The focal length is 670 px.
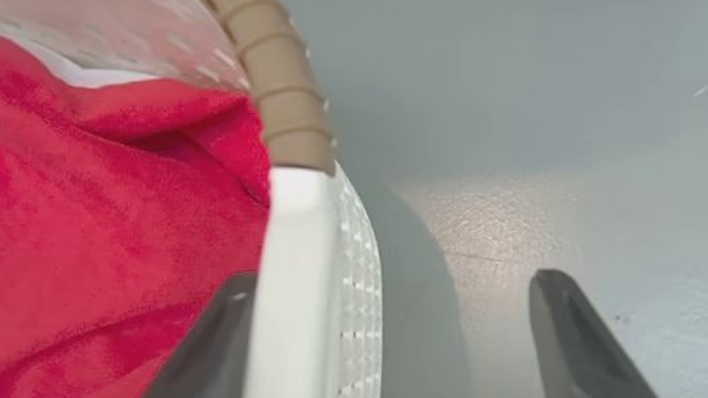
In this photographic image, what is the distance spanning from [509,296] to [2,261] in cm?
14.6

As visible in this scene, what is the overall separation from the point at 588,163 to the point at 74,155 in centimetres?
15.8

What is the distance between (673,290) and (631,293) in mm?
14

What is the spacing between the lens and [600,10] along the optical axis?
0.784ft

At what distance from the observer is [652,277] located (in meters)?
0.22

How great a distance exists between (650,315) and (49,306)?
0.595ft

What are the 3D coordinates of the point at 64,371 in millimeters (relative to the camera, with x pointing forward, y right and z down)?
(159, -68, 41)

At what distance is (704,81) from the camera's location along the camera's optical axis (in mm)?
229

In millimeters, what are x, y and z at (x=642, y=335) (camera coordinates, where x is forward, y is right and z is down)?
(214, 98, 46)

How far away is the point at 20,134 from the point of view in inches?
6.31

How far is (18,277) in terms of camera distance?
162 mm

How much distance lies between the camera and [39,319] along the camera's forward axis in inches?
6.25

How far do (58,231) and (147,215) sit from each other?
21 mm

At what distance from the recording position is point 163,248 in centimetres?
15.9

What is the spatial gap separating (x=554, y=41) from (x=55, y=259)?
0.17 m

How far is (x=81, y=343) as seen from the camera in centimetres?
15.9

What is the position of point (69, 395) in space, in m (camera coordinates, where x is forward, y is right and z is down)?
(0.158, -0.067, 0.046)

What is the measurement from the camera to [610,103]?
0.754 ft
